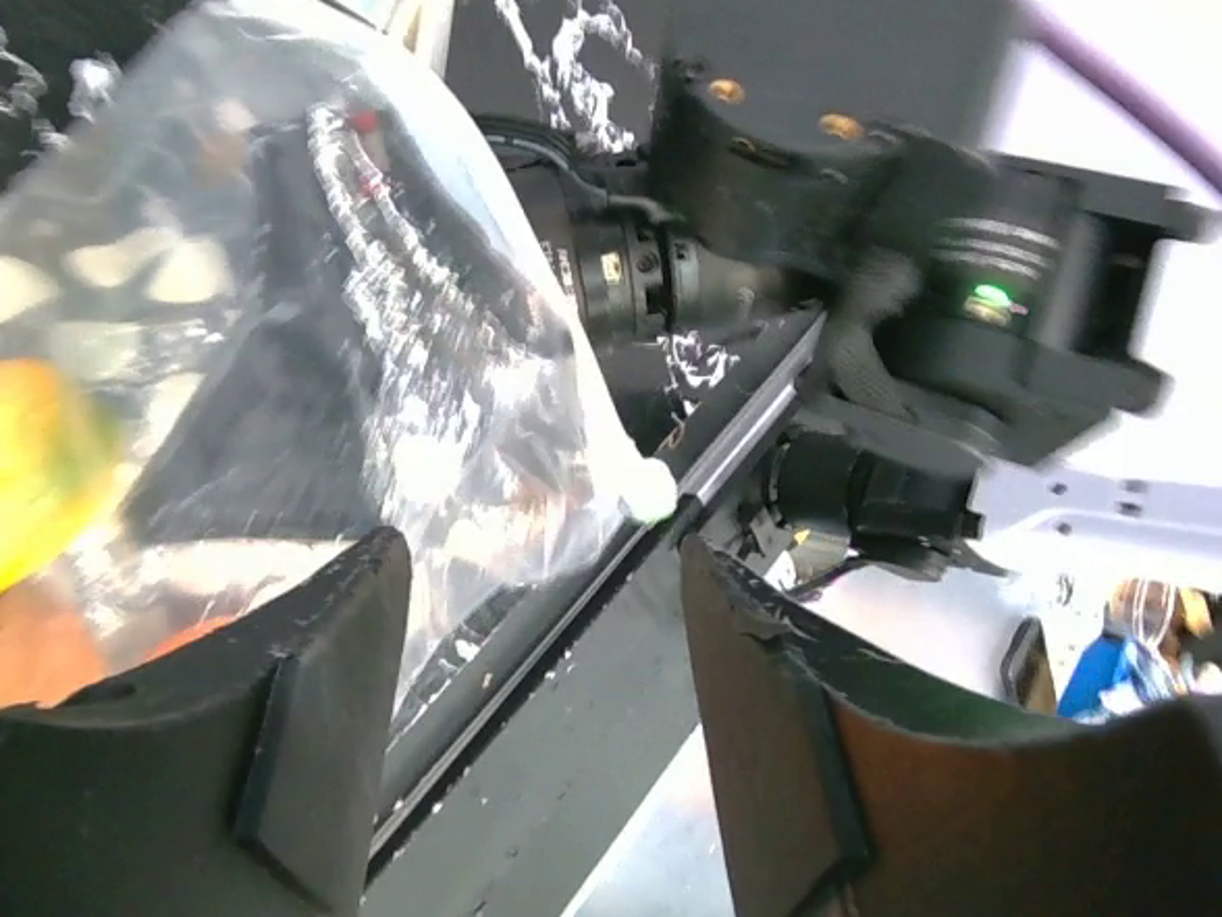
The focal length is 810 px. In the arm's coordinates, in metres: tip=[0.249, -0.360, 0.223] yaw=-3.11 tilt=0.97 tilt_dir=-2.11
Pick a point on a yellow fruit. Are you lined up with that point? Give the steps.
Yellow fruit: pixel (5, 456)
Spot straight below the gripper: (366, 492)
Offset right in the picture ~ -0.071 m
Offset up in the picture ~ 0.005 m
Picture right, in the arm's axes = (cos(yaw), sin(yaw)) = (cos(-3.11), sin(-3.11)) = (-1.000, -0.032)
Picture up, in the arm's axes = (-sin(yaw), cos(yaw)) = (0.032, -1.000)
Move = offset right * picture right + offset up * picture up = -0.071 * (-1.000, -0.032) + 0.005 * (0.032, -1.000) = (0.071, -0.003) m
Goal = tip + move = (0.249, -0.360) + (0.071, -0.003) = (0.320, -0.363) m
Length of the move = sqrt(0.071**2 + (-0.003)**2) = 0.071 m
Lined up (within 0.02 m)? 0.071 >= 0.02, so no
